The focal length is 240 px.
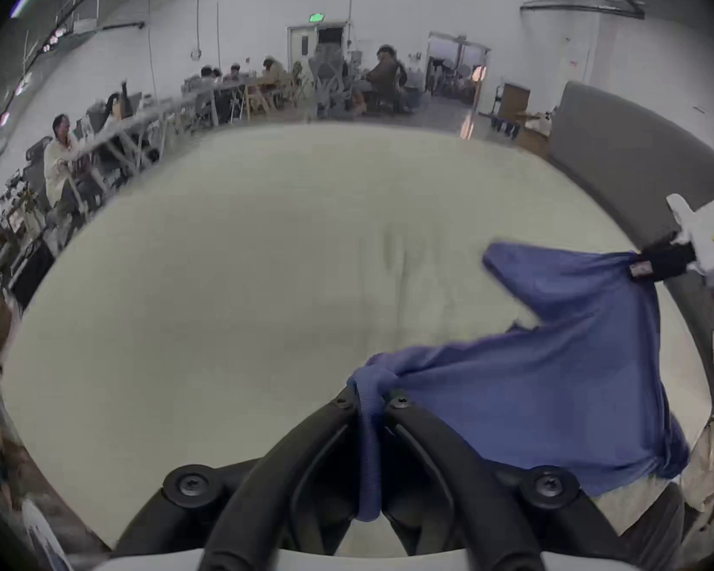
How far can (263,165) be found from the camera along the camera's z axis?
645 mm

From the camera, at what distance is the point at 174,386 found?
9.18 inches

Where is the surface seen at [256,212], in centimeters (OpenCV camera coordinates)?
(-20.8, -14.8, 46.4)

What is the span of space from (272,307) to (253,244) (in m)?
0.147

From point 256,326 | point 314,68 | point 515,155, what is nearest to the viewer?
point 256,326

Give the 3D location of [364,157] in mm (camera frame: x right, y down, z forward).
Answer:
(19, -390, 680)

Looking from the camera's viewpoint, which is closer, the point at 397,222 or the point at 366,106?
the point at 397,222

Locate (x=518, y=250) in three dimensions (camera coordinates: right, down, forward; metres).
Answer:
(0.301, -0.064, 0.390)

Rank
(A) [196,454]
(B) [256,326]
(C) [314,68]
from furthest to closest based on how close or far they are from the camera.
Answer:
(C) [314,68] > (B) [256,326] > (A) [196,454]

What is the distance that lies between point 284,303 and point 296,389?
11.9 centimetres

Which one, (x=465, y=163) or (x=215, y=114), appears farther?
(x=215, y=114)

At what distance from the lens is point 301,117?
131.55 inches

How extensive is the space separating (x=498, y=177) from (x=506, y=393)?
0.746 metres

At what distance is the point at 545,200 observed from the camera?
0.597 meters

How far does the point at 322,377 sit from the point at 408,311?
0.455 ft

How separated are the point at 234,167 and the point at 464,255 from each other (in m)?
0.700

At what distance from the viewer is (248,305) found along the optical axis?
31.7 centimetres

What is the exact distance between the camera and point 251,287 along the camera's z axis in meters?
0.338

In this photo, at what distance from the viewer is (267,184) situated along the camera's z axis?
1.816 ft

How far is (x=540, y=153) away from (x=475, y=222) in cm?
438.1

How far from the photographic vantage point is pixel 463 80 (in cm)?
466.1

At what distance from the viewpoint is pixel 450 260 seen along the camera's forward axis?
1.263ft

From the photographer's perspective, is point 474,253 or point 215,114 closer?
point 474,253
